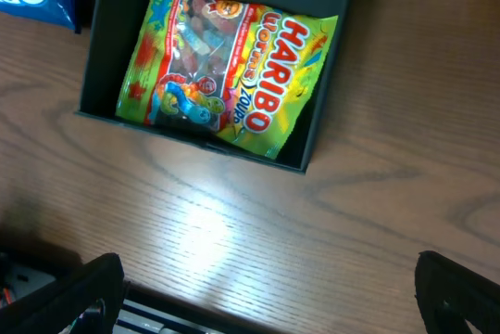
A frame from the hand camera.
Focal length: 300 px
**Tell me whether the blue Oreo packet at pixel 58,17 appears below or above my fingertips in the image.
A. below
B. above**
B. above

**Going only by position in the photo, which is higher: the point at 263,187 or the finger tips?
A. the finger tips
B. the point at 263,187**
B. the point at 263,187

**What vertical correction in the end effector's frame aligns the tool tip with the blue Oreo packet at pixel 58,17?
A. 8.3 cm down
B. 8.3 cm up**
B. 8.3 cm up

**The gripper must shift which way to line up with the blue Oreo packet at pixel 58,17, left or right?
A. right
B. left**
B. left

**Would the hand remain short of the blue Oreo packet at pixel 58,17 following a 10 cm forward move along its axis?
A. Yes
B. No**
A. Yes

